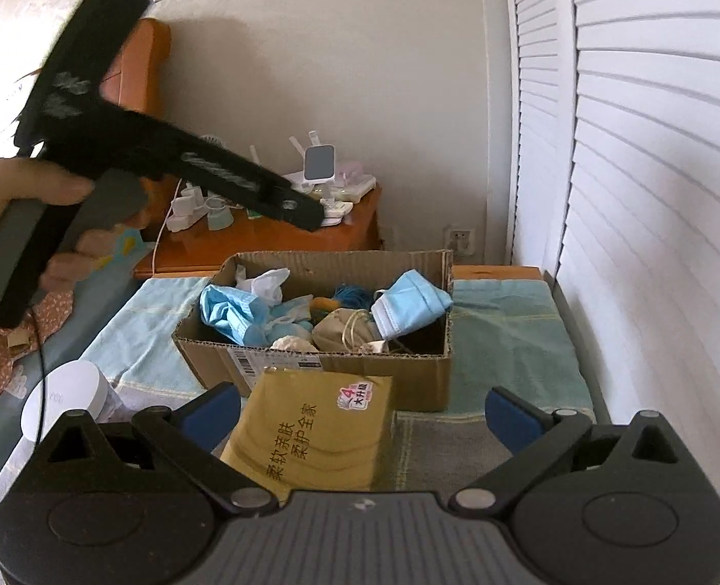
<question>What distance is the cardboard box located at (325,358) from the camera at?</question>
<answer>26.0 cm</answer>
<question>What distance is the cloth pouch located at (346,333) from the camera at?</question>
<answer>29.5 cm</answer>
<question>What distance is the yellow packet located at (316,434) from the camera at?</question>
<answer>20.8 cm</answer>
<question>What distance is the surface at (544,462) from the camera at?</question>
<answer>6.3 cm</answer>
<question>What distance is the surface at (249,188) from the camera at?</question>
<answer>16.5 cm</answer>
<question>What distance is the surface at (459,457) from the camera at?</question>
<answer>24.1 cm</answer>
